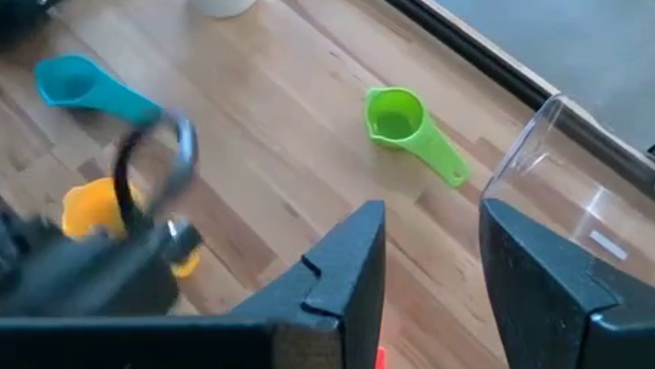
tool tip to the green cup near (x=402, y=127) along axis	41.1 centimetres
